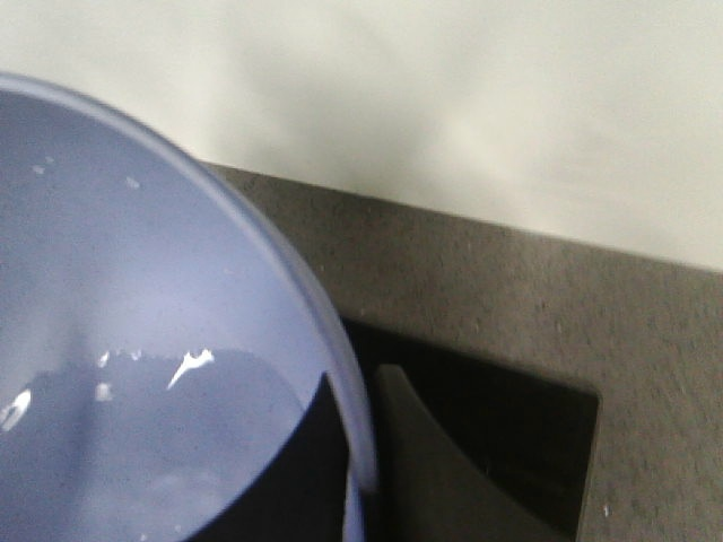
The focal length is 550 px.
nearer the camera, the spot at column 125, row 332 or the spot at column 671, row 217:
spot at column 125, row 332
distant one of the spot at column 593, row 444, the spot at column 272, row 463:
spot at column 593, row 444
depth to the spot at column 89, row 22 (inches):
14.1
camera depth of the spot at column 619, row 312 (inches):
14.3
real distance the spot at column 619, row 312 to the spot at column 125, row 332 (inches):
12.2
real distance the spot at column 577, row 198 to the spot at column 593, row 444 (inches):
6.0
